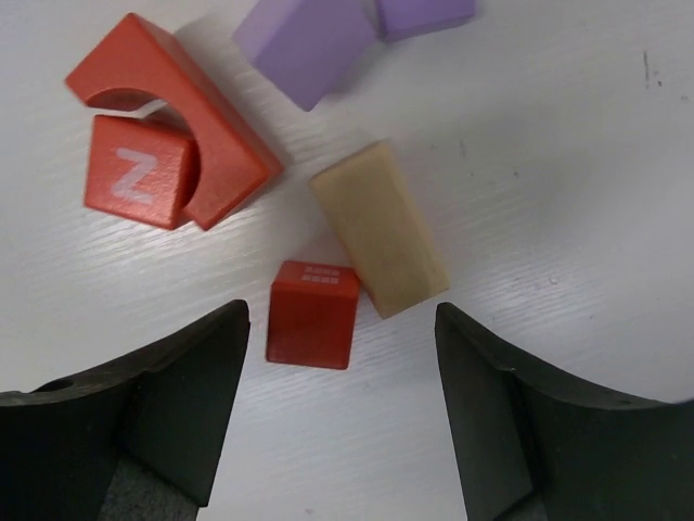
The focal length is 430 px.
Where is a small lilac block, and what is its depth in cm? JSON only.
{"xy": [406, 18], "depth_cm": 13.3}
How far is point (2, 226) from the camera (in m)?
0.16
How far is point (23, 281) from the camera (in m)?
0.17
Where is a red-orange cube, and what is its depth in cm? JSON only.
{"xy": [315, 297], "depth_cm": 14.1}
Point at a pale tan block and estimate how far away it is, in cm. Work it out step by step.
Position in the image: (367, 203)
Opposite edges: (346, 158), (418, 303)
Span in pixels = √((418 − 346)² + (303 − 158)²) = 162 px
Actual span ≈ 5.8 cm
Depth = focal length × actual span ÷ span in pixels = 430 × 5.8 ÷ 162 = 15.4 cm
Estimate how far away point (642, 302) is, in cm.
17.4
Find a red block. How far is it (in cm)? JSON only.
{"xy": [138, 65], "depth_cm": 12.2}
